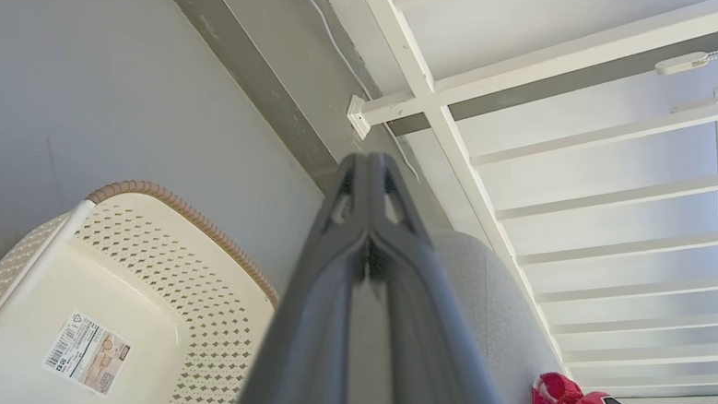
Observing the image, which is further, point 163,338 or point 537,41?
point 537,41

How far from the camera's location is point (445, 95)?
0.832 m

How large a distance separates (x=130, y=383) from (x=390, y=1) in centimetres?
63.9

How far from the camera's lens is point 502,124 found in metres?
1.115

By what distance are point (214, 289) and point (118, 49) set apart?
32.0 cm

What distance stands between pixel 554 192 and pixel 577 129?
21.6cm

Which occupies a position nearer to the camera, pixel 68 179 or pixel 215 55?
pixel 68 179

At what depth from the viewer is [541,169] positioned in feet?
3.900

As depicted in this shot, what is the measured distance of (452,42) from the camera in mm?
1014

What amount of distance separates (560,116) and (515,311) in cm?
57.2

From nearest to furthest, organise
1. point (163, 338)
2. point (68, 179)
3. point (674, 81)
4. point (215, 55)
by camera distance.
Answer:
point (68, 179)
point (163, 338)
point (215, 55)
point (674, 81)

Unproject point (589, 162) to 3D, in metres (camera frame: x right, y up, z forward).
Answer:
(0.580, 0.100, 1.140)

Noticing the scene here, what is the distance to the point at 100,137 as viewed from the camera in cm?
50.8

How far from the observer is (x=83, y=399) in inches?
18.08

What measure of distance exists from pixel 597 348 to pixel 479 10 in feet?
3.987

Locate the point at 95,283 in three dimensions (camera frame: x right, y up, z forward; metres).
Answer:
(-0.277, -0.085, 0.479)

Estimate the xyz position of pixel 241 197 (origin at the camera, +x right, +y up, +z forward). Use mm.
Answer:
(-182, 8, 704)

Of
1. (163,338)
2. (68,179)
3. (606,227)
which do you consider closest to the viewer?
(68,179)

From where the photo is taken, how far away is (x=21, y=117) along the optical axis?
1.424 ft

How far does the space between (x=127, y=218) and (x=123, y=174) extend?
0.125 m

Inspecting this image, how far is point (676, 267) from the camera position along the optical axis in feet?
4.071

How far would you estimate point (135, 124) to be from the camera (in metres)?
0.550
